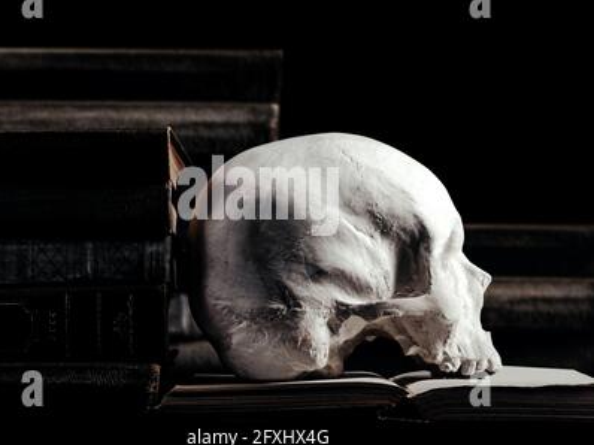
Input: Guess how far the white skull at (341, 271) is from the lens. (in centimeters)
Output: Its depth is about 109.2 cm.
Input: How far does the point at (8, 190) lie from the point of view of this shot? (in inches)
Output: Roughly 42.3 in.
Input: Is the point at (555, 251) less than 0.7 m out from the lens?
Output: Nope.
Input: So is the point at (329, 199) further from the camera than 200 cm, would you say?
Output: Nope.
